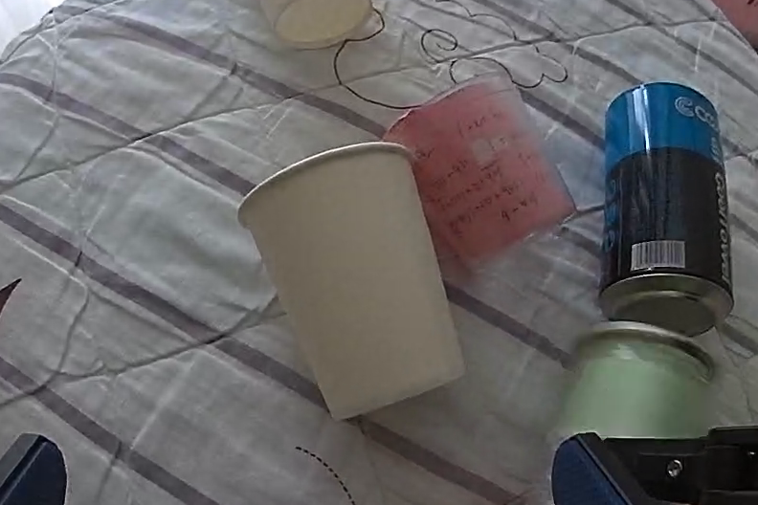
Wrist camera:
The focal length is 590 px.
If the photo were cut along a vertical line running between the white paper cup at pixel (342,232) and the pink cup at pixel (490,189), which piece would hold the white paper cup at pixel (342,232), the right or left one?
Left

Of the white paper cup at pixel (342,232) or the pink cup at pixel (490,189), which would a left-moving sweep hit last?
The white paper cup

